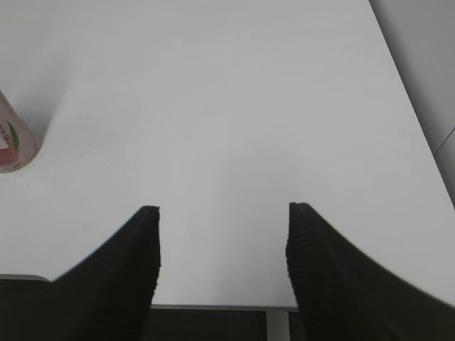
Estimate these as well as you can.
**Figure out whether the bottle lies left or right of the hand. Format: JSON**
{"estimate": "left"}

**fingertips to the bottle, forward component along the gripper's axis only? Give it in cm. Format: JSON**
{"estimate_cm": 26.8}

